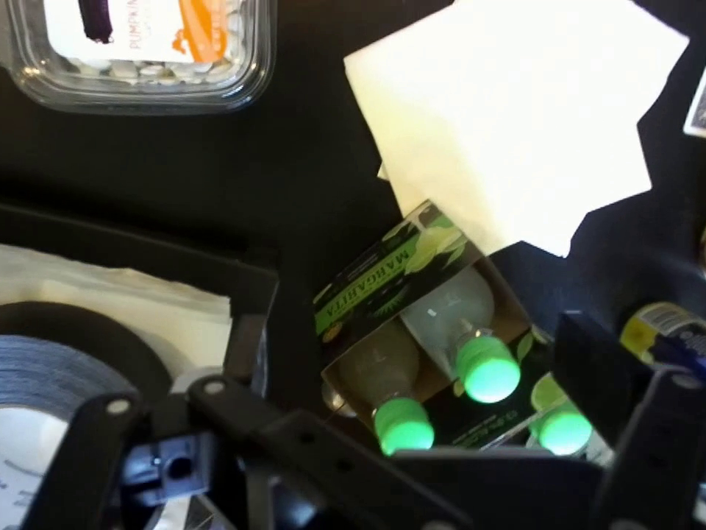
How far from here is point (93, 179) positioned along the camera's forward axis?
0.357 meters

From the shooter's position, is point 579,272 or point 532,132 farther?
point 579,272

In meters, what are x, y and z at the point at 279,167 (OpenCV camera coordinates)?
(-0.052, -0.068, 0.376)

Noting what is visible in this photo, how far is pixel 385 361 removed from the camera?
11.97 inches

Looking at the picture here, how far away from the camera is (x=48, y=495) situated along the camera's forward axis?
0.262 feet

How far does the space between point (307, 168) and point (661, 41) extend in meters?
0.258

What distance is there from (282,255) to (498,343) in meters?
0.188

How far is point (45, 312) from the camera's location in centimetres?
27.7

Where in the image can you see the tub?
[154, 97]

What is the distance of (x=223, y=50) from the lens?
299 millimetres

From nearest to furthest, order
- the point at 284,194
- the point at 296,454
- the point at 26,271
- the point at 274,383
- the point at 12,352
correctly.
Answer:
the point at 296,454 → the point at 12,352 → the point at 26,271 → the point at 284,194 → the point at 274,383

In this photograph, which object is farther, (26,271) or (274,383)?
(274,383)

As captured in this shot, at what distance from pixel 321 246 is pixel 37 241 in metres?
0.189

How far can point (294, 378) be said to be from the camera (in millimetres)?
433

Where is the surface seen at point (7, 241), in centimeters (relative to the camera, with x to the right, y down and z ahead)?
(-20.9, -1.5, 31.2)

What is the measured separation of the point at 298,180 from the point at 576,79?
0.204m

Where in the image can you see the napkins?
(507, 118)

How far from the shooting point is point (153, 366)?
297 mm

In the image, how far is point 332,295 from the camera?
37.3 cm

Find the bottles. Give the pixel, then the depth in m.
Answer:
(451, 302), 0.303 m

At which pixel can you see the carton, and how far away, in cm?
(363, 290), 34.7 cm
